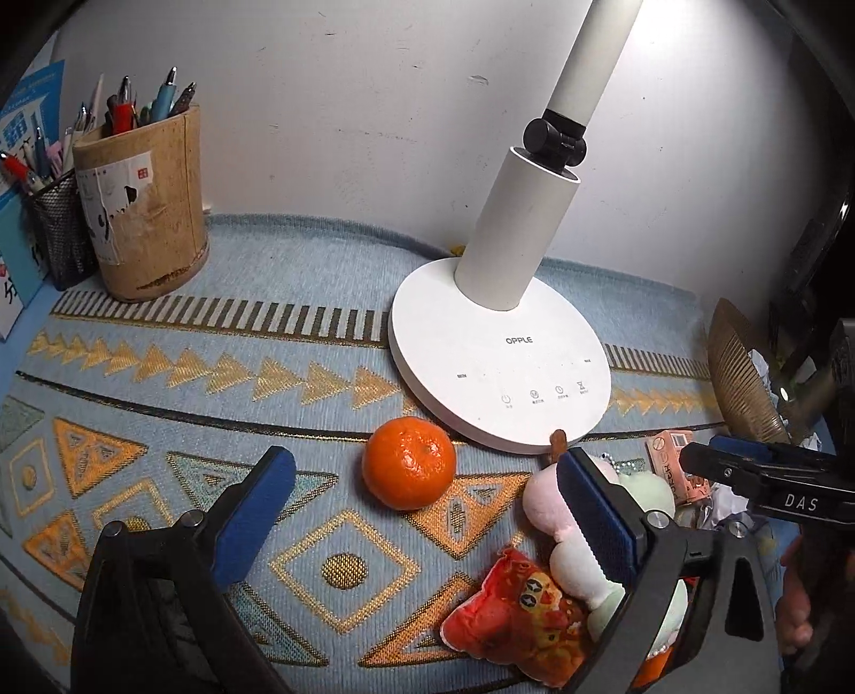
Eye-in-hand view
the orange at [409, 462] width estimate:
38 mm
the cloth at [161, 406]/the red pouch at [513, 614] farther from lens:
The cloth
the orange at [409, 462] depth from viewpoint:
120 mm
